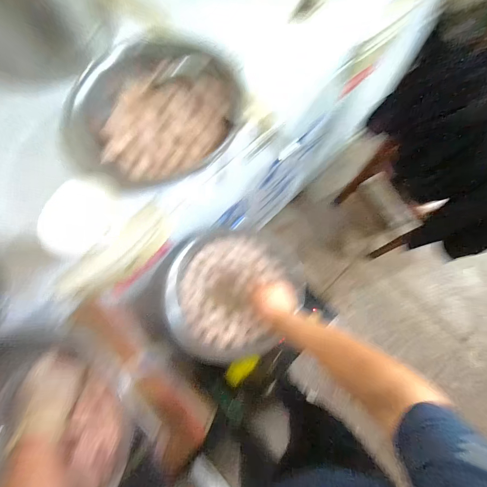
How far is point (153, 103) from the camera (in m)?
0.47
